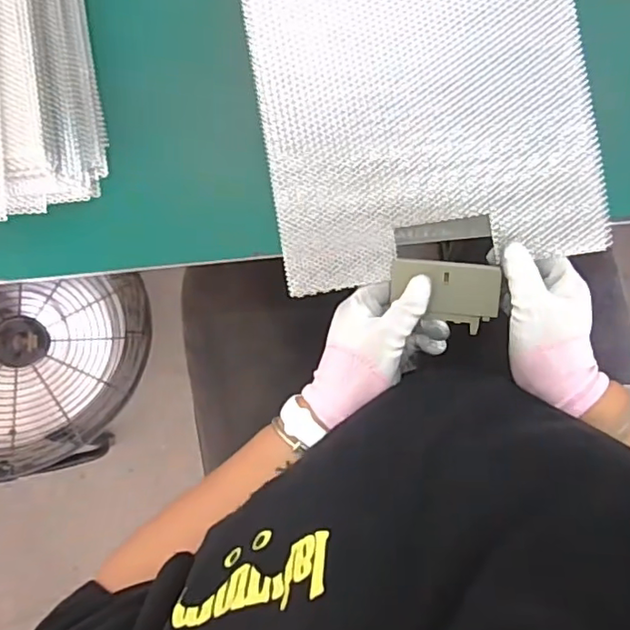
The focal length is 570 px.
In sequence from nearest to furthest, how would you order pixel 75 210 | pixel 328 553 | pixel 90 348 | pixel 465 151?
pixel 328 553 < pixel 465 151 < pixel 75 210 < pixel 90 348

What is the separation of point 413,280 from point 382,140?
4.37 inches

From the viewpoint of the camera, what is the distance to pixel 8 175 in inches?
16.38

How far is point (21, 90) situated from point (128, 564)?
0.329 meters

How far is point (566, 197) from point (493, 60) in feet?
0.395

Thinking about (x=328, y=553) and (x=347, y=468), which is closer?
(x=328, y=553)

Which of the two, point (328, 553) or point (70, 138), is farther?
point (70, 138)

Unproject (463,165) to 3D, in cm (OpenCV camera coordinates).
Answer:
(11.8, -11.7, 42.2)

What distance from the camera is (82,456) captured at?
1188mm

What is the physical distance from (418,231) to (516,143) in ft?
0.335

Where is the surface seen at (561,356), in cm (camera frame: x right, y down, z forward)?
(17.7, 2.9, 38.4)

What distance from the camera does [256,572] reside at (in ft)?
0.930

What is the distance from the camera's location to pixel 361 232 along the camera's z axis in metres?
0.443

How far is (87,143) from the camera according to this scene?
46.0 cm

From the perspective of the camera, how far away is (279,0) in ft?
1.396

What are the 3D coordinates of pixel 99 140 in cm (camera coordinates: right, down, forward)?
(-16.2, -13.9, 46.8)

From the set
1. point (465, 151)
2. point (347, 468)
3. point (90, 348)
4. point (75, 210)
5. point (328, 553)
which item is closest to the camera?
point (328, 553)

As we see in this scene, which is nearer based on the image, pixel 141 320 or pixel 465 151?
pixel 465 151

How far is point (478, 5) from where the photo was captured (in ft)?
1.349

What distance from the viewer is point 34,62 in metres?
0.414

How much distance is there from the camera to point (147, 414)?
129.3 cm

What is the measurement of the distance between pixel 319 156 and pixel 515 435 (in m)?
0.249

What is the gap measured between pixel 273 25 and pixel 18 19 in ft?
0.559
